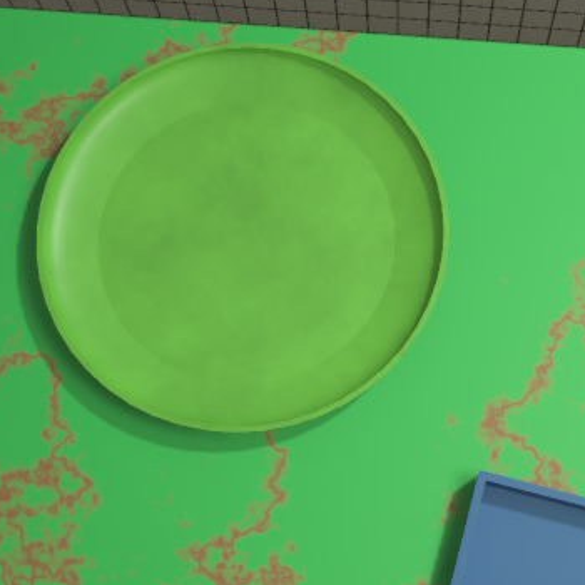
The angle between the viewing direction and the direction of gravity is 19°.
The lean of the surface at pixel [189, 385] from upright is 76°.
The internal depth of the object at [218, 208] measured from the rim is 0.6 inches.
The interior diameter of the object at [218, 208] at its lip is 9.4 inches.
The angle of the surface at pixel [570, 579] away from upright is 90°.
